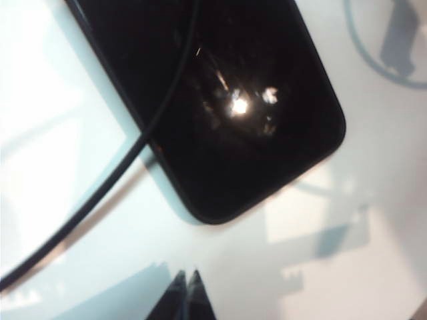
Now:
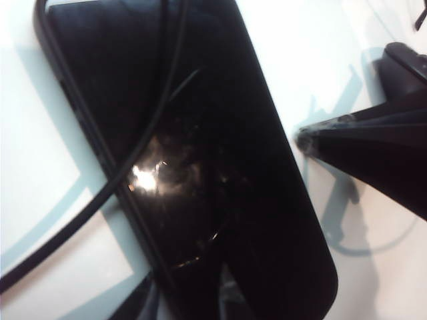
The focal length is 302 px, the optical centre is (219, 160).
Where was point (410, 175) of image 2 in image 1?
out of view
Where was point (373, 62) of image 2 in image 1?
out of view
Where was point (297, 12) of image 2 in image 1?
out of view
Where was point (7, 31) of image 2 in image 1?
out of view
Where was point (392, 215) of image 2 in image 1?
out of view
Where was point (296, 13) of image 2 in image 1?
out of view
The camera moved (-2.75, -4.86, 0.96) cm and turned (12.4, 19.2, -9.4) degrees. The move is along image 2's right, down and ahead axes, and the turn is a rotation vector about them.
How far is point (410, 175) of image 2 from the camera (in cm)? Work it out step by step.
In image 1: out of view, so can't triangulate
Depth ≈ 12.4 cm
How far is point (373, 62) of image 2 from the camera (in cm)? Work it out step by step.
In image 1: out of view, so can't triangulate
Depth ≈ 22.8 cm
